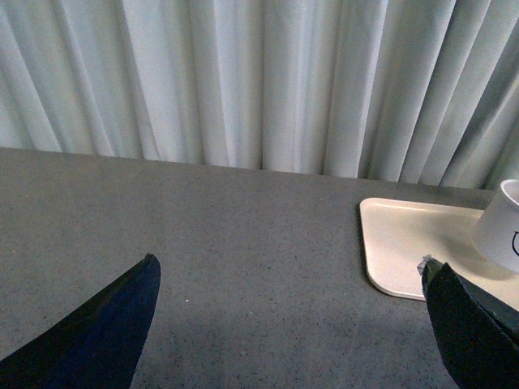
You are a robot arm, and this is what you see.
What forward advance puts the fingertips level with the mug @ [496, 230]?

Around 24.4 centimetres to go.

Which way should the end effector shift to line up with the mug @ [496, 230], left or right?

Pretty sure it's right.

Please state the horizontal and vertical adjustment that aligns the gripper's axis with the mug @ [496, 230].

Move 28.3 centimetres to the right and 16.1 centimetres down.

